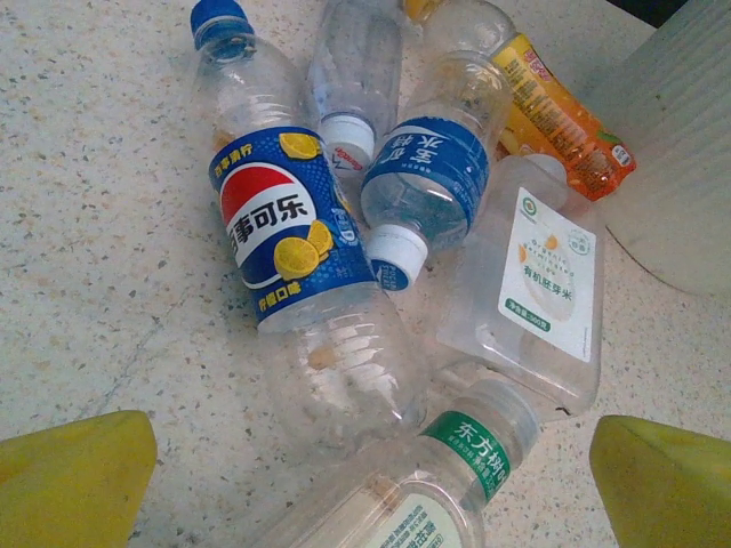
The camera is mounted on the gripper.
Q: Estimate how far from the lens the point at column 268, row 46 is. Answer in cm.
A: About 22.5cm
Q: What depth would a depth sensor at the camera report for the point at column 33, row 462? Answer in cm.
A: About 6.9cm
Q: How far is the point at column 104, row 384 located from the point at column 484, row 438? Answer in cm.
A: About 16.0cm
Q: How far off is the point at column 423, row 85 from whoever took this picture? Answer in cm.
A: About 28.1cm
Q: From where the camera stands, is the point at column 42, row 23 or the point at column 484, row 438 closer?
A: The point at column 484, row 438
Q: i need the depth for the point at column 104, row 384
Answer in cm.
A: About 18.1cm
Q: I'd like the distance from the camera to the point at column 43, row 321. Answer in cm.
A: About 18.0cm
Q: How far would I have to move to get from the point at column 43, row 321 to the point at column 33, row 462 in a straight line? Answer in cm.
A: About 13.7cm
